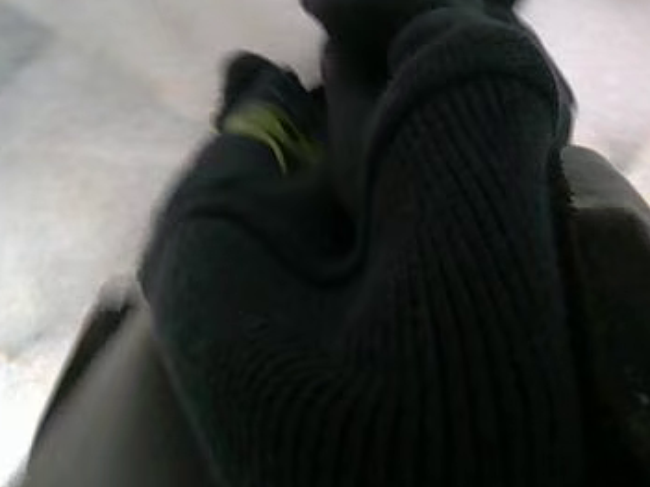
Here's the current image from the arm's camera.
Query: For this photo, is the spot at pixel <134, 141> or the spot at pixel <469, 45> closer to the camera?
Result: the spot at pixel <469, 45>
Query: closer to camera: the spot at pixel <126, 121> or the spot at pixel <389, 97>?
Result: the spot at pixel <389, 97>
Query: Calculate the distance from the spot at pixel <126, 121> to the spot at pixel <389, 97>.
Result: 568 millimetres
